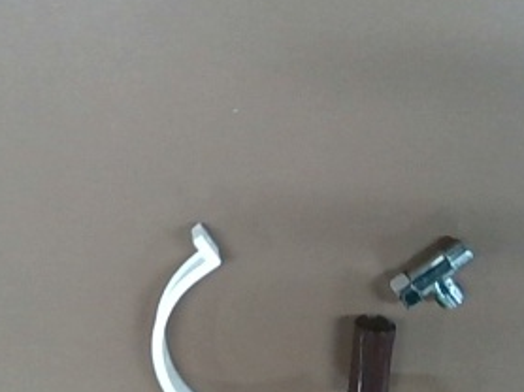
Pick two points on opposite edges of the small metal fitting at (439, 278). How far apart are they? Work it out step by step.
Real size ≈ 5.7 cm
Edges: (410, 308), (469, 249)
Apparent size = √((469 - 410)² + (308 - 249)²) = 83 px
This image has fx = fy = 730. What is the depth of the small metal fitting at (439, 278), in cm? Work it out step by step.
Distance = focal length · real size / apparent size = 730 · 5.7 / 83 = 50.1 cm
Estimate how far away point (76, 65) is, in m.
0.48
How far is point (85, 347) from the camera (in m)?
0.55
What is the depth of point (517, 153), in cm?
49.5
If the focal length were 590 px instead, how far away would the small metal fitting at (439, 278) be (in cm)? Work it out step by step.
Distance = focal length · real size / apparent size = 590 · 5.7 / 83 = 40.5 cm
